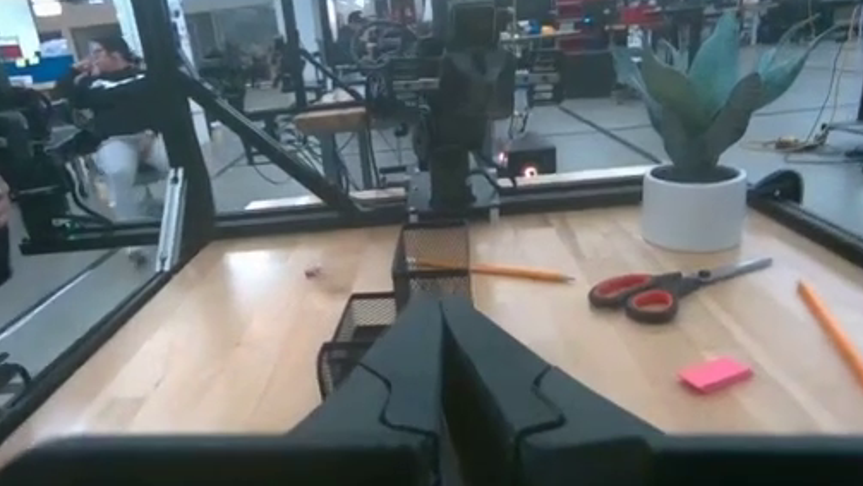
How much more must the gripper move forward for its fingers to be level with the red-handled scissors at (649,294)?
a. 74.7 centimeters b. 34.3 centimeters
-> b.
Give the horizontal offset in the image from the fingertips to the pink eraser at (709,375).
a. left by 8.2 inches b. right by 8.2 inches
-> b.
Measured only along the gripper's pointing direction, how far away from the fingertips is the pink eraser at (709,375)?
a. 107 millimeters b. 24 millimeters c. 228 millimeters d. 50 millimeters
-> c.
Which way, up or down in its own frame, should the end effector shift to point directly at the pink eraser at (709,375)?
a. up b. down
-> b.
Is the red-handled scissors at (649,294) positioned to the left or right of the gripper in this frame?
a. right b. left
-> a.
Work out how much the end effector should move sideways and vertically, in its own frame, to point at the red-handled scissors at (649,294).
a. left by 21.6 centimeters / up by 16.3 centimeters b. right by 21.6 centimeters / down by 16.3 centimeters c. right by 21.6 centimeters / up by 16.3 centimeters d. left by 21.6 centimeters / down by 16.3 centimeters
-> b.
